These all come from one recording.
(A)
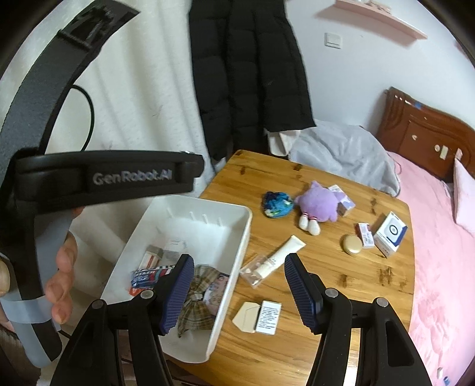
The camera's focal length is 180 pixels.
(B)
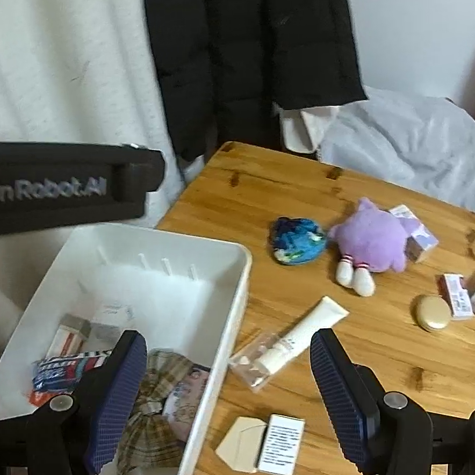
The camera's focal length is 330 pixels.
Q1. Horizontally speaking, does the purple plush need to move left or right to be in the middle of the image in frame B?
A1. Left

